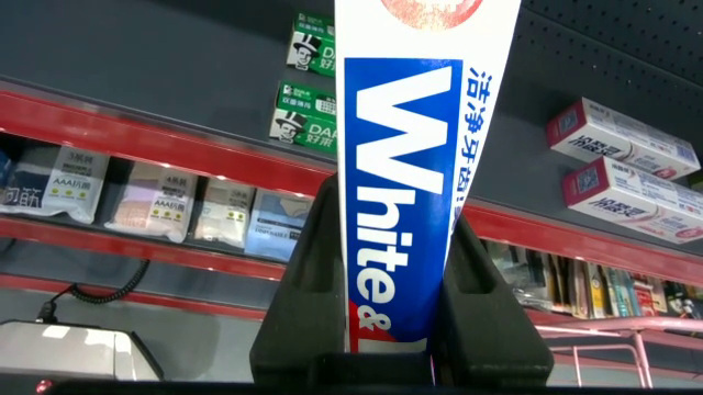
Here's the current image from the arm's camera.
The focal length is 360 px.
[request] Tell me the distance between the camera and the surface at <589, 157>.
A) 36.2 inches
B) 10.4 inches
C) 5.6 inches
D) 19.4 inches
[reply] D) 19.4 inches
[request] Find the depth of the surface at <92, 80>.
A) 25.5 inches
B) 12.2 inches
[reply] B) 12.2 inches
[request] Compute the depth of the surface at <581, 88> in camera coordinates.
A) 15.5 inches
B) 22.6 inches
C) 7.3 inches
D) 10.6 inches
[reply] B) 22.6 inches
[request] Of the surface at <557, 248> and the surface at <60, 164>, which lies nearer to the camera?
A) the surface at <60, 164>
B) the surface at <557, 248>
[reply] B) the surface at <557, 248>
[request] how far apart the surface at <258, 135> and the surface at <589, 157>
A) 43.4 inches
B) 17.5 inches
C) 11.1 inches
D) 27.6 inches
[reply] B) 17.5 inches
[request] What's the range from the camera to the surface at <258, 135>?
A) 6.1 inches
B) 1.3 inches
C) 2.8 inches
D) 13.4 inches
[reply] D) 13.4 inches
[request] What depth would a depth sensor at the camera report for the surface at <191, 109>?
A) 6.4 inches
B) 13.0 inches
C) 9.1 inches
D) 18.4 inches
[reply] B) 13.0 inches
